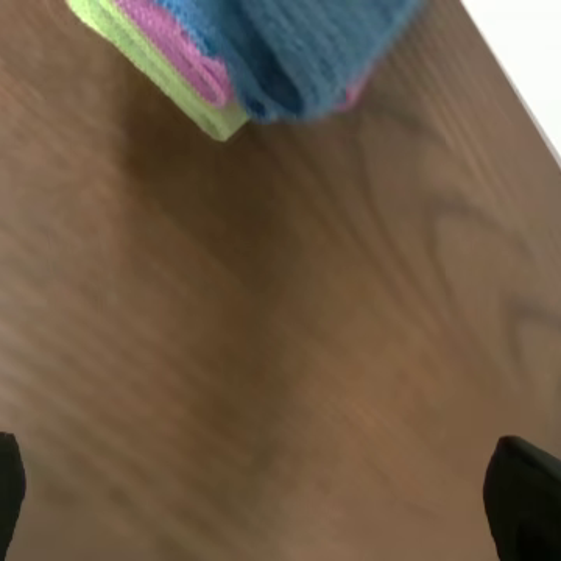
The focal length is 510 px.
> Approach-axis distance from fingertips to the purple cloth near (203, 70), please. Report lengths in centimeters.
approx. 15.4 cm
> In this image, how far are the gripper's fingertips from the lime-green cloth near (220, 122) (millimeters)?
approx. 173 mm
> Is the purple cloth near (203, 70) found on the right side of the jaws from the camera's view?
no
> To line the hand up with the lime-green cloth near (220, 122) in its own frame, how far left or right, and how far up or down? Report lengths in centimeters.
left 1.3 cm; up 3.6 cm
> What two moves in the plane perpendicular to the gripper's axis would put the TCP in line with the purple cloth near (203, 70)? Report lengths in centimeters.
left 1.9 cm; up 5.9 cm
